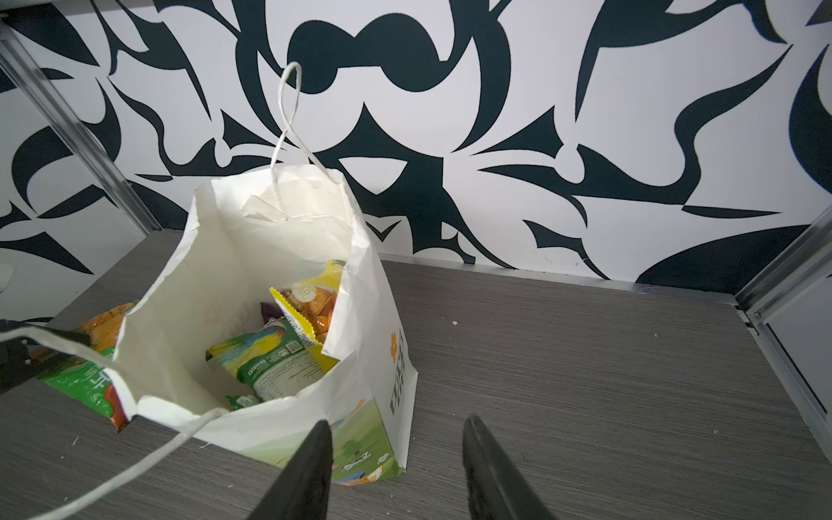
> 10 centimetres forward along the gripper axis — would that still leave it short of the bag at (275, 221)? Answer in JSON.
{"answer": true}
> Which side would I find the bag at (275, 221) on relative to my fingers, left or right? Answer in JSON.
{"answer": "left"}
